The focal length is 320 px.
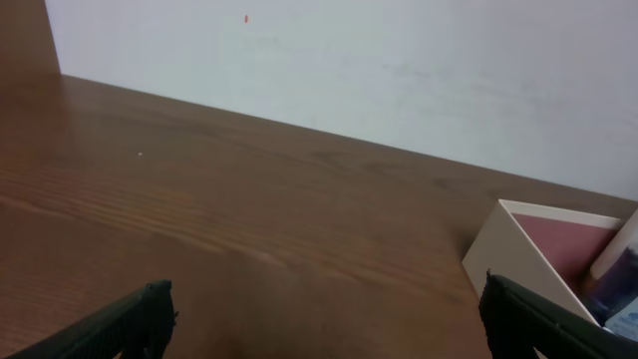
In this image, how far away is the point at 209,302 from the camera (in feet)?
0.884

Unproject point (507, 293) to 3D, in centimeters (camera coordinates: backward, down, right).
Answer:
(-7.9, 2.8, 4.5)

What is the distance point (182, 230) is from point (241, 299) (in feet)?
0.351

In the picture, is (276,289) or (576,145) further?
(576,145)

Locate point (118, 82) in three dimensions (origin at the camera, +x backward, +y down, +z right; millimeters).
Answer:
(-624, -191, -397)

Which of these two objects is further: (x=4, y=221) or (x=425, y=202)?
(x=425, y=202)

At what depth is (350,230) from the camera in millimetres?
386

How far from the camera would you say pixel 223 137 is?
531 millimetres

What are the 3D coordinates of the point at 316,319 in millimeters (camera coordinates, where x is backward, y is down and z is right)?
(-275, 119, -5)

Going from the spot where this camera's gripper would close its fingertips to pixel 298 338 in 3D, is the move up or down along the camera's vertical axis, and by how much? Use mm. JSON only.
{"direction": "down", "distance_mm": 92}

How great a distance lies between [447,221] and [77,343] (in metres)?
0.435

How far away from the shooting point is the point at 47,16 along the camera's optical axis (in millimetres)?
575

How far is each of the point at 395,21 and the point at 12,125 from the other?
58.0 cm

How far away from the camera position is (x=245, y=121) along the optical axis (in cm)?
60.2

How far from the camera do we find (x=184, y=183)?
0.403 metres

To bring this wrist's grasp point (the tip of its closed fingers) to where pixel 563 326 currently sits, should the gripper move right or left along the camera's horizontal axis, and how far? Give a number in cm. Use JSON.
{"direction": "right", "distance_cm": 4.8}

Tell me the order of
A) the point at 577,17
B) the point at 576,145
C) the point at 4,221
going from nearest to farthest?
1. the point at 4,221
2. the point at 577,17
3. the point at 576,145

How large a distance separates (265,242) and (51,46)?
60.5cm

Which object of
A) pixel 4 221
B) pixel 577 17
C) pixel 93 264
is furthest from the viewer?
pixel 577 17

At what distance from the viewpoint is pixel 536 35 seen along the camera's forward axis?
0.504m

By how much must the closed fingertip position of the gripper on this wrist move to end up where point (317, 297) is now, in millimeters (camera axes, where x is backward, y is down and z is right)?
(-199, 73, -3)

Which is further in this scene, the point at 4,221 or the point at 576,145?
the point at 576,145

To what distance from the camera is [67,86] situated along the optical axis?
58.8 cm

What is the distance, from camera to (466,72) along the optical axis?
1.779 feet

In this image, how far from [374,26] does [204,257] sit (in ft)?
1.425

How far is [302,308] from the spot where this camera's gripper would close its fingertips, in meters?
0.202

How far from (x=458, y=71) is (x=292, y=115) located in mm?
301
